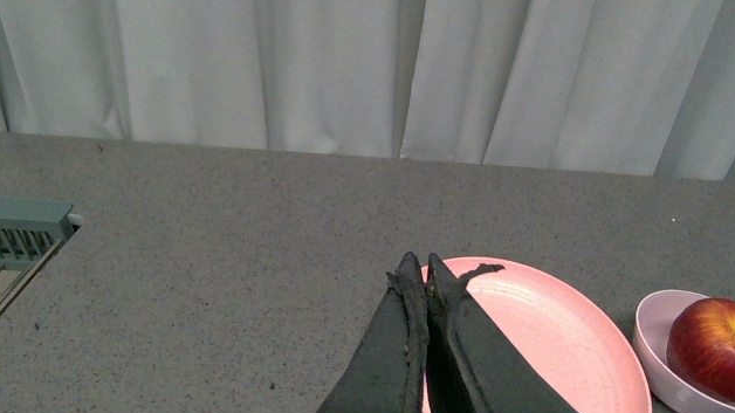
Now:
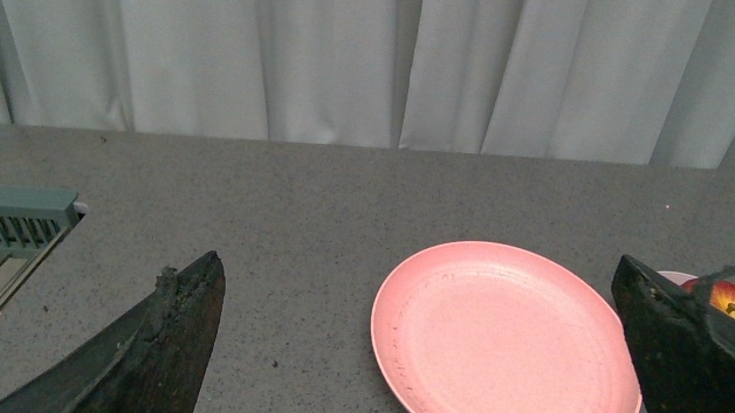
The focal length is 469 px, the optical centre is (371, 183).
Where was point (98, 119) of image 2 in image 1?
[95, 128]
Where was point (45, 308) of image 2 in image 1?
[36, 326]
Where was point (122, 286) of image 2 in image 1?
[116, 302]
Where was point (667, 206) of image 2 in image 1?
[673, 219]
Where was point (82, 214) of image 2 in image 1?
[77, 226]
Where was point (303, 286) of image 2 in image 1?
[302, 302]
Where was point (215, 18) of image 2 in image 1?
[214, 26]
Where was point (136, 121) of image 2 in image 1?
[133, 129]
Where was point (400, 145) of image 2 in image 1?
[401, 155]
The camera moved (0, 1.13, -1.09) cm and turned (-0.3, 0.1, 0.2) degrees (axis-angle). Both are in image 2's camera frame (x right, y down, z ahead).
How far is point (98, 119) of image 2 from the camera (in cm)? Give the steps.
In image 1: (95, 128)
Lens distortion: small
Without the rotation = (95, 128) rotated by (0.3, -0.1, -0.2) degrees = (94, 126)
Parallax in y = 126 − 119 = 7 px, too small to triangulate
Depth by eye ≈ 69.5 cm
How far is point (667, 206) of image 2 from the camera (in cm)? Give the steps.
In image 1: (673, 219)
Lens distortion: small
Without the rotation = (673, 219) rotated by (0.3, -0.1, -0.2) degrees = (672, 215)
Parallax in y = 215 − 206 = 9 px, too small to triangulate
Depth by eye ≈ 63.2 cm
